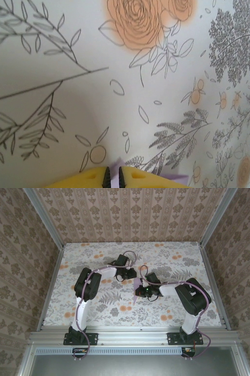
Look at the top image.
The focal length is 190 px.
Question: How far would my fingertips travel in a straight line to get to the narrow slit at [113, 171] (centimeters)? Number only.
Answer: 0.6

